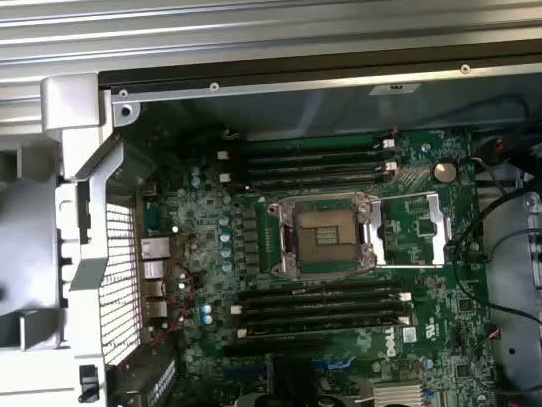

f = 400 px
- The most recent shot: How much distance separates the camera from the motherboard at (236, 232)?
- ~35.9 centimeters
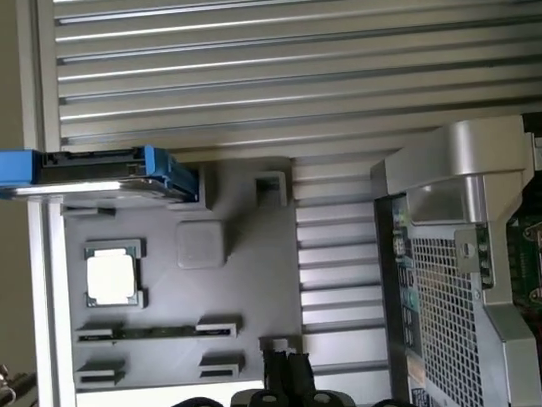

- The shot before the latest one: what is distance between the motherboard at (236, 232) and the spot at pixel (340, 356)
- ~14.7 centimeters
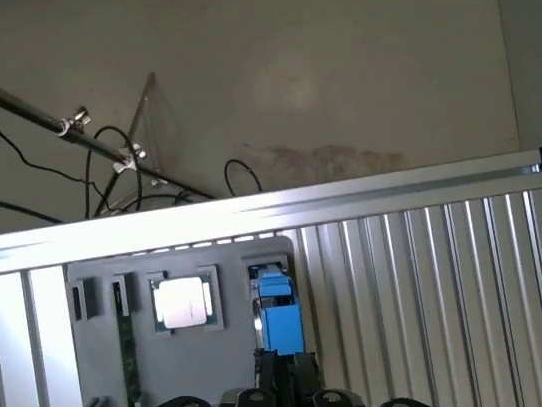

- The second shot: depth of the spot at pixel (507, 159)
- ~21.2 centimeters
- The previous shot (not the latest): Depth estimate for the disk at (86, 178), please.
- ~22.0 centimeters
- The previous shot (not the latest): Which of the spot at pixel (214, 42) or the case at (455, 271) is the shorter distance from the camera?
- The case at (455, 271)
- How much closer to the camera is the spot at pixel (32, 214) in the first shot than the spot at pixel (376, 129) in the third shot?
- 87.7 centimeters
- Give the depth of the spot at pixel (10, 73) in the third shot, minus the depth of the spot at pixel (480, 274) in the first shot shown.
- 81.8 centimeters
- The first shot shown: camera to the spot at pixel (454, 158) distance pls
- ~37.3 centimeters
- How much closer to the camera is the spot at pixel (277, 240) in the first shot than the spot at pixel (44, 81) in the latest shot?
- 82.5 centimeters
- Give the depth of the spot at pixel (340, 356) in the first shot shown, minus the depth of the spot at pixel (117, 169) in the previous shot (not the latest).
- 13.4 centimeters
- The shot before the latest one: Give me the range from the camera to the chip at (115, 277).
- ~34.7 centimeters
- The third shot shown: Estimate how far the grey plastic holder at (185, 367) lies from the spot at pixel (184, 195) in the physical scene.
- ~81.3 centimeters
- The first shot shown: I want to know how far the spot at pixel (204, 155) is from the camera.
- ~36.1 centimeters
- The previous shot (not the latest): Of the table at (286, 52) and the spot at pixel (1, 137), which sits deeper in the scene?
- The spot at pixel (1, 137)
